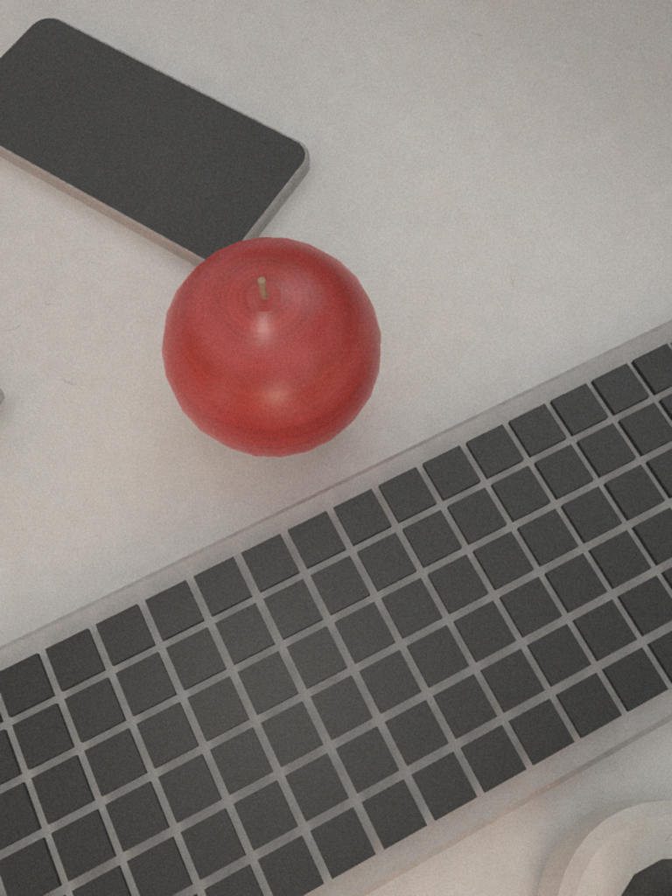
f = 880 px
### What's the as-the-crow-flies distance from the phone near [141, 143] to the spot at [54, 701]? I need it in m.
0.245 metres.

### Need to know the nearer one: the spot at [228, 583] or the phone near [141, 143].
The spot at [228, 583].

### Give me the range from the camera to the spot at [516, 30]. I need it in m.
0.429 metres.

### From this vantage point, how far off is the spot at [600, 720]? I need it in m.
0.298 metres.

### I'd like the distance from the camera to the spot at [202, 555]. I need it in m.
0.323 metres.

### How far away from the viewer does the spot at [2, 251] sit? I need it in m.
0.387 metres.

